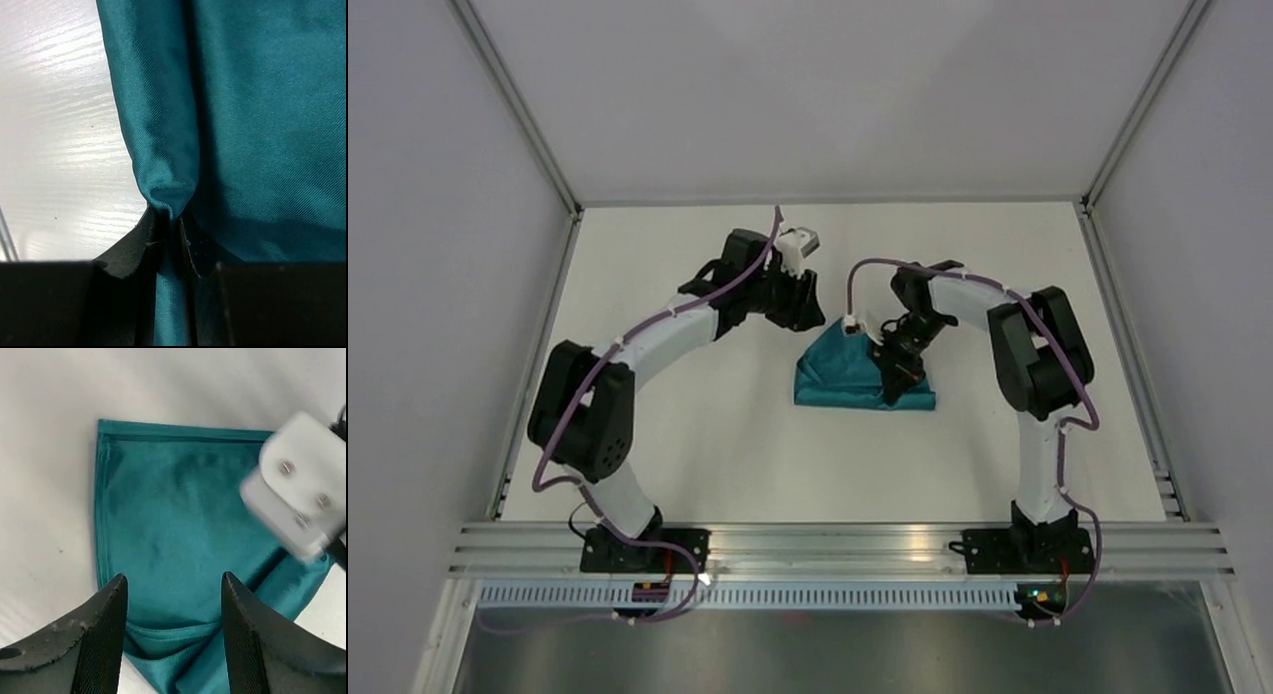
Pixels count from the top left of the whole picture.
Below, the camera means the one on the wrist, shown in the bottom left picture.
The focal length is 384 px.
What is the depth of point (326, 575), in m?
0.300
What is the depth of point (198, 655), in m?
0.278
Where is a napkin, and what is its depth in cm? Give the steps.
Location: (170, 521)
Edges: (96, 571), (325, 577)
Size in pixels = √((325 − 96)² + (577 − 571)²) = 229 px
True size ≈ 17.4 cm
Distance = focal length × true size ÷ size in pixels = 384 × 17.4 ÷ 229 = 29.2 cm
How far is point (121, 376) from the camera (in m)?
0.267
